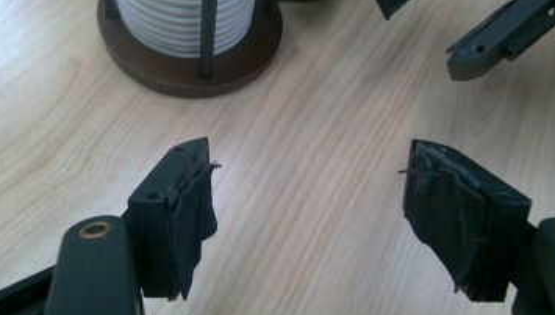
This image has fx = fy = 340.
**Question:** what depth is the spot at pixel (405,41) at
In mm, please. Number only.
**Answer:** 244

**Question:** What's the range from the camera to the white cups located at (171,10)? In mm, please. Number only.
**Answer:** 157

**Question:** Out of the spot at pixel (175,80) and the spot at pixel (493,220), which one is the farther away?
**Answer:** spot at pixel (175,80)

**Question:** I want to know how far the spot at pixel (513,228) is from the camera. In mm, please. Number only.
**Answer:** 69

